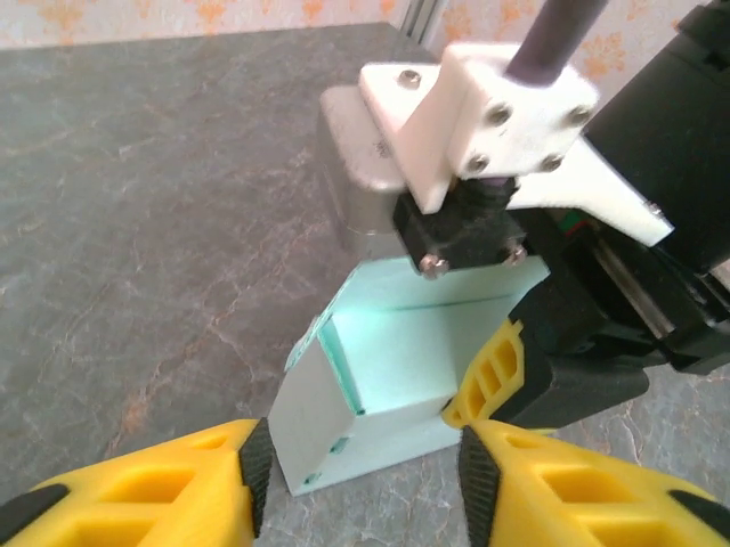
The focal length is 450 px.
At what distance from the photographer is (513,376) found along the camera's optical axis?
5.40 inches

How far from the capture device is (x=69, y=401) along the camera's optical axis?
21.8 centimetres

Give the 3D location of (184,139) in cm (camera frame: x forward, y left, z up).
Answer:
(36.6, 14.4, 11.1)

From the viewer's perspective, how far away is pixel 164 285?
0.275 metres

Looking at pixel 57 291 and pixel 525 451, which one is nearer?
pixel 525 451

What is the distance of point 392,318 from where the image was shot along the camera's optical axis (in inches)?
6.83

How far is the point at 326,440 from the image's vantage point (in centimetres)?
17.0

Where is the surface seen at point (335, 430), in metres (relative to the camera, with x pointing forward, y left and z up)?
(0.161, 0.008, -0.056)

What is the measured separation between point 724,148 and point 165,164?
337mm

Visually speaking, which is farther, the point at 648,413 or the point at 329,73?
the point at 329,73

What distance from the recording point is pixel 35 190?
0.291 m

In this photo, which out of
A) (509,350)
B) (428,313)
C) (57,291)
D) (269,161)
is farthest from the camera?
(269,161)

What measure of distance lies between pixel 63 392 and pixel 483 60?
0.790ft

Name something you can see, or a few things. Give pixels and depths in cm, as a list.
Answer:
- paper box (388, 377): 15.7 cm

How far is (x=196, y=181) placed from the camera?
1.113 feet

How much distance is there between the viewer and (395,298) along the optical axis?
0.549 ft

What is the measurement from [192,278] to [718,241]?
26.1cm

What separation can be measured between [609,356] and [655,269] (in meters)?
0.039
